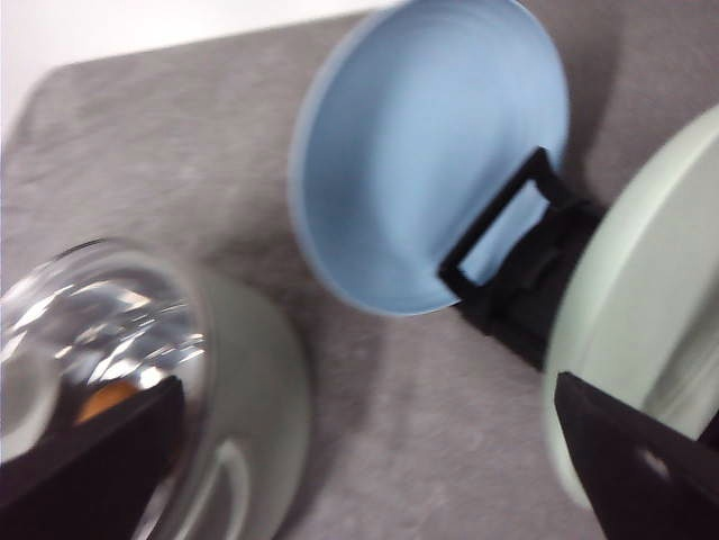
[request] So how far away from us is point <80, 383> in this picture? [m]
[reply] 0.392m.
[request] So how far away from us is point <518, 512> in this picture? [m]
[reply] 0.318m.
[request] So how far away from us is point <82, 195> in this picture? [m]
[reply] 0.651m.
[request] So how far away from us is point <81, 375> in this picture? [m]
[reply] 0.393m.
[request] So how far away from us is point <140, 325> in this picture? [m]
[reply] 0.380m.
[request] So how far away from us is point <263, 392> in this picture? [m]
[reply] 0.317m.
